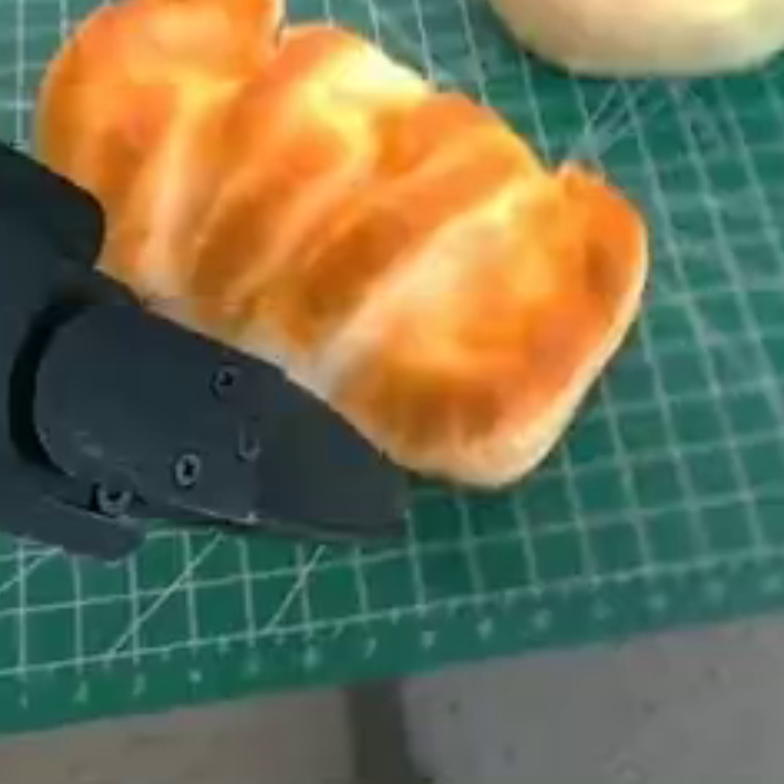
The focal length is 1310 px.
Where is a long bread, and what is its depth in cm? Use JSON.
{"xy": [333, 217], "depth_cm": 18.6}
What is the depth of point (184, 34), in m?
0.209
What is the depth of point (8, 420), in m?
0.091
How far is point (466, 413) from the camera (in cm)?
18.0
